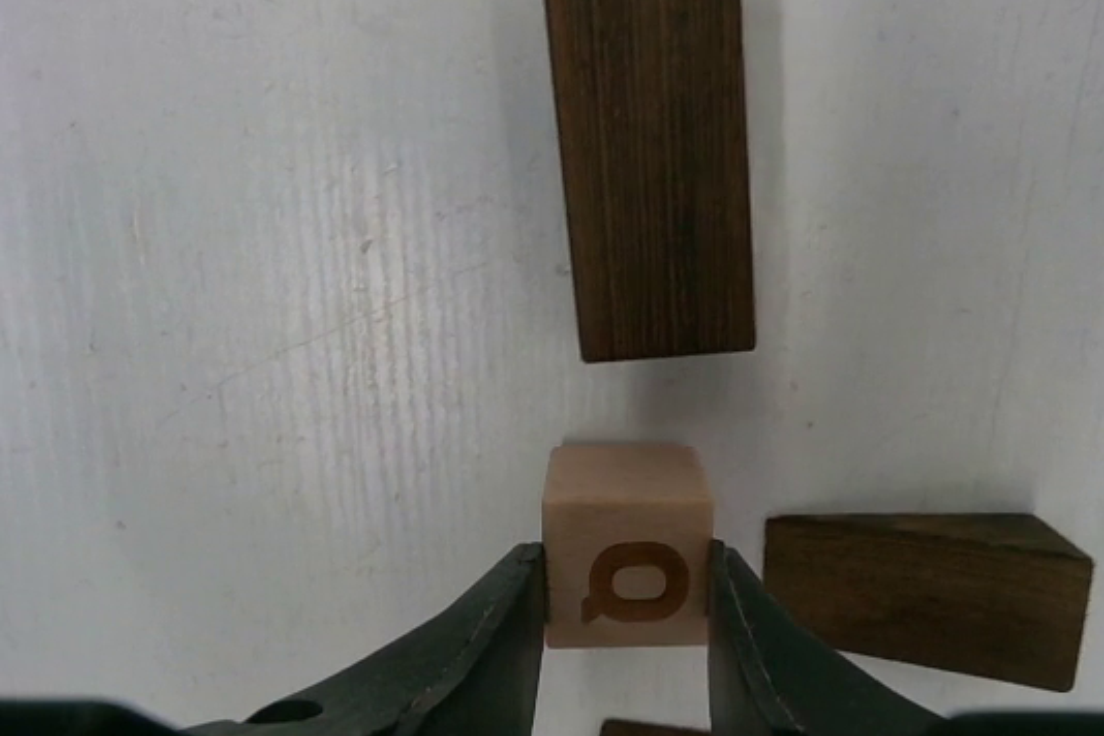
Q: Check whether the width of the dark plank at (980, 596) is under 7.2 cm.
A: yes
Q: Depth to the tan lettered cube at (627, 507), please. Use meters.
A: Close to 0.139 m.
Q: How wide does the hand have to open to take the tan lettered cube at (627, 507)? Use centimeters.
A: About 2.8 cm.
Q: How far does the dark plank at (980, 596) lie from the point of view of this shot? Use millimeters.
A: It's 162 mm away.
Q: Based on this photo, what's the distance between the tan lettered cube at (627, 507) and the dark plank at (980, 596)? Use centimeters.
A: It's about 7.6 cm.
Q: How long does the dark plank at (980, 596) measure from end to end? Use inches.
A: Looks like 2.5 in.
